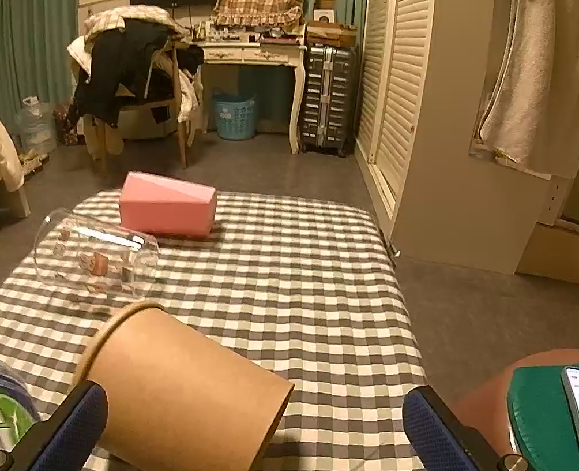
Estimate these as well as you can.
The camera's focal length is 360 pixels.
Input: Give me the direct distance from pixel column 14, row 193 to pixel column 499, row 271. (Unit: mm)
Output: 2178 millimeters.
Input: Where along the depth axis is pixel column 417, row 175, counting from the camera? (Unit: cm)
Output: 114.3 centimeters.
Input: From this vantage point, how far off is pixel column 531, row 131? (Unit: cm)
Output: 94.1 centimeters.
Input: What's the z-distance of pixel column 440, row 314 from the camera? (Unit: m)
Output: 1.066 meters.
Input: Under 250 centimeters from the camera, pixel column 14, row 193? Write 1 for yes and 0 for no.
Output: 1
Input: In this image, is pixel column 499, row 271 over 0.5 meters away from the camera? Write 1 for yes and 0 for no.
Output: 1
